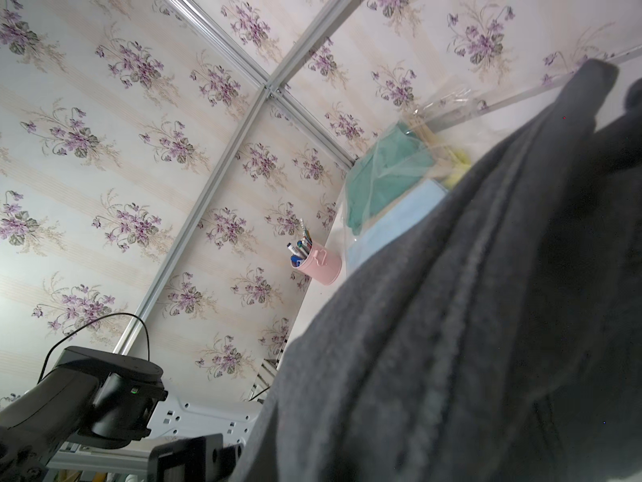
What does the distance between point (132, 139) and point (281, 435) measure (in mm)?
814

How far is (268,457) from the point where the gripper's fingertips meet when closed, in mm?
33

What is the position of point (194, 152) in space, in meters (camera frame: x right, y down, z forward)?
(-0.359, -0.235, 0.751)

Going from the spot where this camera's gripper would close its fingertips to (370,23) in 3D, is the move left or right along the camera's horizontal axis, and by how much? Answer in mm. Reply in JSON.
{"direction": "right", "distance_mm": 113}

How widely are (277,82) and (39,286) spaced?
772mm

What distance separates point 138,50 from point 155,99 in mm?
114

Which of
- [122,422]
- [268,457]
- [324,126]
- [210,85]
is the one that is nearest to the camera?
[268,457]

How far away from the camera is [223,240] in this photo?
2.617ft

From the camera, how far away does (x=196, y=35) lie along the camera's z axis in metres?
0.751

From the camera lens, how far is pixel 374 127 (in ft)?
2.854

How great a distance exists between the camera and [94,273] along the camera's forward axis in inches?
24.73

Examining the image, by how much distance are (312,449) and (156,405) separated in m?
0.436

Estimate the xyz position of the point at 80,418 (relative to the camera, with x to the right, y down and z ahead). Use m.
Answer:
(-0.276, 0.189, 0.302)

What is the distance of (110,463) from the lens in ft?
1.944

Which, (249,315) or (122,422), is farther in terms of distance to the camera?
(249,315)

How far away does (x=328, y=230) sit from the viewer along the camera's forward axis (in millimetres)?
1014

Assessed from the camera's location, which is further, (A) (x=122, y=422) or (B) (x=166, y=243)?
(B) (x=166, y=243)

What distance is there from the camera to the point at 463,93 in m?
0.663

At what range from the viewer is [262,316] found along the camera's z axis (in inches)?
34.09

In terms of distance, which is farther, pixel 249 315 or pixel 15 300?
pixel 249 315

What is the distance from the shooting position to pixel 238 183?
0.825 meters

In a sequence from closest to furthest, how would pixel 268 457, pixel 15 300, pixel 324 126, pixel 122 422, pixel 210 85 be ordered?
pixel 268 457
pixel 122 422
pixel 15 300
pixel 210 85
pixel 324 126

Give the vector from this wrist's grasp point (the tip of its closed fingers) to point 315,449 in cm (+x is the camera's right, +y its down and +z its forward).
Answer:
(0.1, -0.7, -3.5)

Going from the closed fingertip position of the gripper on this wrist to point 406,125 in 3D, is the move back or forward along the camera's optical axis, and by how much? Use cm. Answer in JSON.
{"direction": "forward", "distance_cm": 58.2}

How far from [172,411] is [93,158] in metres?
0.577

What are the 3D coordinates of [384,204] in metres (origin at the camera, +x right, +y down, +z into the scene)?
(0.152, -0.081, 0.650)

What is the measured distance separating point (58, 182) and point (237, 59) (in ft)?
1.817
